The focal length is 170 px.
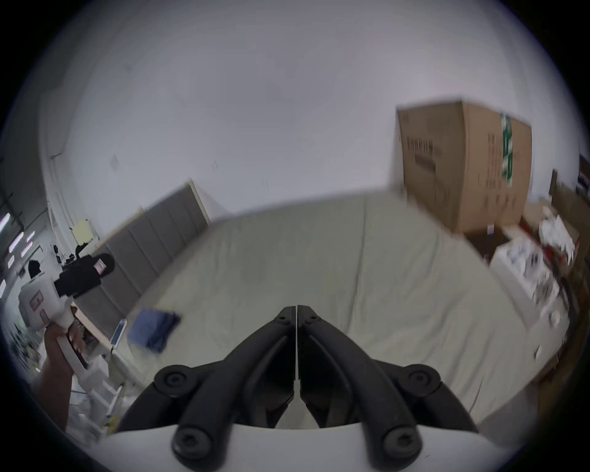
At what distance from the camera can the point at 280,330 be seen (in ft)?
0.26

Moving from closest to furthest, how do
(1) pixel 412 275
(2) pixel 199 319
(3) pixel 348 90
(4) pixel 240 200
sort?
1. (1) pixel 412 275
2. (2) pixel 199 319
3. (3) pixel 348 90
4. (4) pixel 240 200

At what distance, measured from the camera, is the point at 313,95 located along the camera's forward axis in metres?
0.79

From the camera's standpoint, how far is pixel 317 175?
1070 millimetres

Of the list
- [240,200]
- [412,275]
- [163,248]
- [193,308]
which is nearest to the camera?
[412,275]

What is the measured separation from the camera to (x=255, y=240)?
0.86m

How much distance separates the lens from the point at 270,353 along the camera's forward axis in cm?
6.4

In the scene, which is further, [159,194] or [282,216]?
[159,194]

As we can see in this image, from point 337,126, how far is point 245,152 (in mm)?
605

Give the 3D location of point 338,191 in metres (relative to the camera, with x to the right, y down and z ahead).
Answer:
(0.290, -0.293, 1.106)

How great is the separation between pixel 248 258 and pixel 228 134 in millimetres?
846

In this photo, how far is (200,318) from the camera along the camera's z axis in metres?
0.50

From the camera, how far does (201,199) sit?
1282 mm

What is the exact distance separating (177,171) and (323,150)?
1158 millimetres

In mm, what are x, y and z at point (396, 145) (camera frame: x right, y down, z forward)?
(632, -566, 871)

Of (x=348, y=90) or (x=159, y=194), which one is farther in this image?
(x=159, y=194)

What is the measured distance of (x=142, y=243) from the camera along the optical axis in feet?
2.43

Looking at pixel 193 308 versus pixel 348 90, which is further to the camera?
pixel 348 90

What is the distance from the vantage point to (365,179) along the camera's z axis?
1.03m

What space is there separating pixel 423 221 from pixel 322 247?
467 mm

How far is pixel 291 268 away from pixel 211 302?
0.32 metres

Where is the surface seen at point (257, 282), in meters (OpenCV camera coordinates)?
(-0.132, 0.162, 0.594)

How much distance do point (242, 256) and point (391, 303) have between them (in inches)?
24.27
